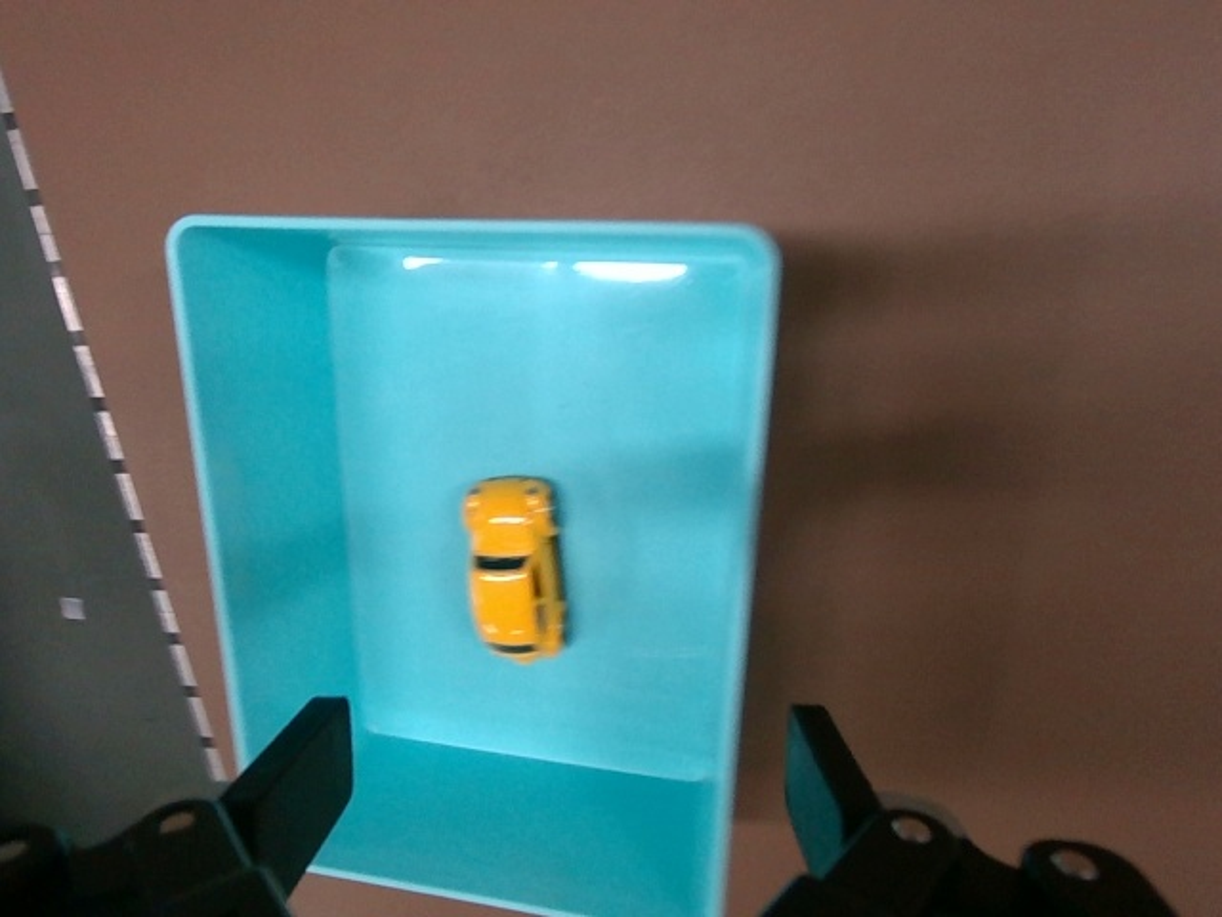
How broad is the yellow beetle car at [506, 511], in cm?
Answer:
About 4.6 cm.
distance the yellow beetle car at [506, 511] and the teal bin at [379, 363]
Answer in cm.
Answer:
About 11.0 cm.
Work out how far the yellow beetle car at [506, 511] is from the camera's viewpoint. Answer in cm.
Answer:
About 38.3 cm.
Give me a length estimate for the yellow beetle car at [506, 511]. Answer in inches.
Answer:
About 3.9 in.
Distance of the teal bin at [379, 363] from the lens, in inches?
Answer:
About 15.9 in.
